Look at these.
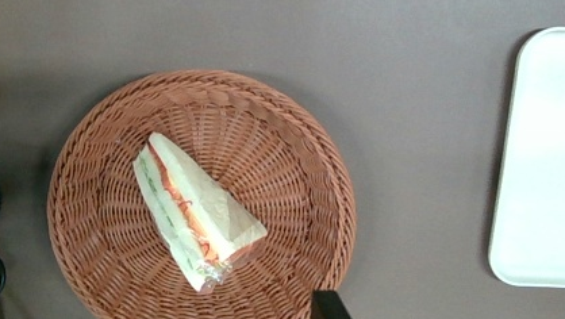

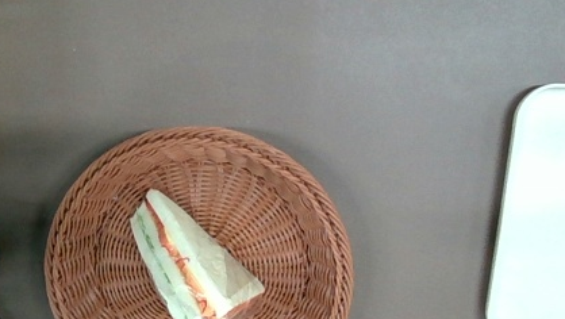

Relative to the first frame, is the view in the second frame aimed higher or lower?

higher

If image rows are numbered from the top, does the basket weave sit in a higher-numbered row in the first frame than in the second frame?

no

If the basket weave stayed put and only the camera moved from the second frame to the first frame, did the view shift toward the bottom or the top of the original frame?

the bottom

